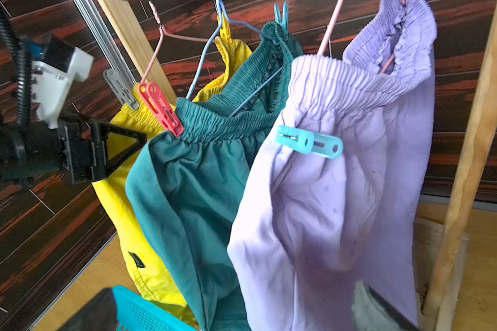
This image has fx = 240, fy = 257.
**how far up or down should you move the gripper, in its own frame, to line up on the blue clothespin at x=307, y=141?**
Move 1.2 inches up.

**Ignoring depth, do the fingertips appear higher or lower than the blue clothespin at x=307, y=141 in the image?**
The fingertips are lower in the image.

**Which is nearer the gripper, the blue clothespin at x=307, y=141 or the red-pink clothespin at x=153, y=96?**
It would be the blue clothespin.

